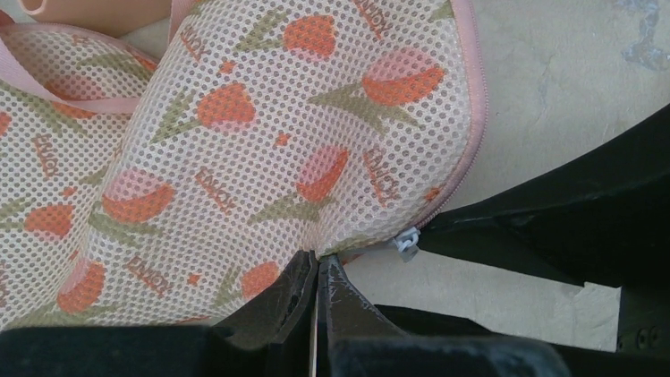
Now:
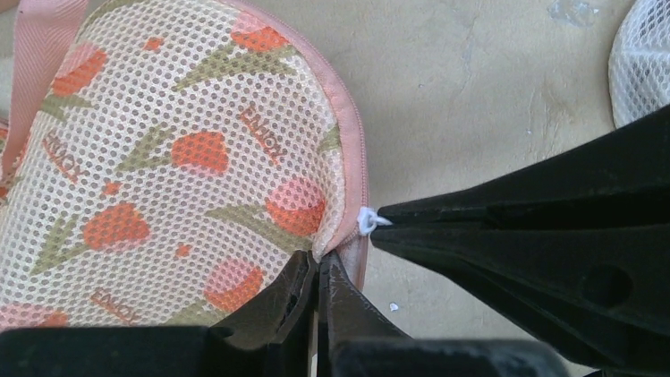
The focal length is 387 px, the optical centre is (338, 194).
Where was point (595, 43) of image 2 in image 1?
[669, 86]
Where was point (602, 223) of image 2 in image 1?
moved
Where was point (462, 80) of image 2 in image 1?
[538, 111]
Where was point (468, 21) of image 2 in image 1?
[545, 58]
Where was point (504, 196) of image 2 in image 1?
moved
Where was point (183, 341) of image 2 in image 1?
on the gripper
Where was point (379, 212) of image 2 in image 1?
moved
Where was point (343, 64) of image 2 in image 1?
hidden
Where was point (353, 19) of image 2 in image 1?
hidden
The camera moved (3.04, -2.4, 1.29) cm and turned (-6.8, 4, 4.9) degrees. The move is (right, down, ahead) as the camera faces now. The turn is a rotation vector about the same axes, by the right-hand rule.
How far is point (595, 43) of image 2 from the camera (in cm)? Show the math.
In image 1: (669, 86)
Lens distortion: small
With the camera's turn undone = (669, 86) rotated by (6.8, -4, -4.9) degrees = (626, 15)
Shift in x = 626 - 595 = 31 px
Pixels from centre = 626 - 338 = 288 px
Depth = (focal length · move right - pixels from centre · move ahead) / shift = (387 · 3.04 - 288 · 1.29) / 31 = (1176.48 - 371.52) / 31 = 804.96 / 31 = 26.0 cm
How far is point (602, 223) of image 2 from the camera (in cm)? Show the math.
In image 1: it moved, so can't triangulate
Depth by eye ≈ 7.8 cm
